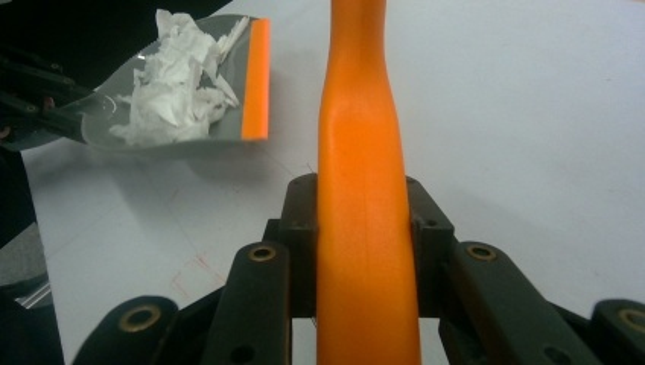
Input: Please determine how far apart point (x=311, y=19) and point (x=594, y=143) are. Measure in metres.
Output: My estimate is 0.317 m.
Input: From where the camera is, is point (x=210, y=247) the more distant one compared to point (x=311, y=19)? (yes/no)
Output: No
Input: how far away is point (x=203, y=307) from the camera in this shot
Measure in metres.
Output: Depth: 0.067 m.
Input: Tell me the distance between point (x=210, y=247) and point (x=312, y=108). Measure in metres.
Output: Roughly 0.150 m.
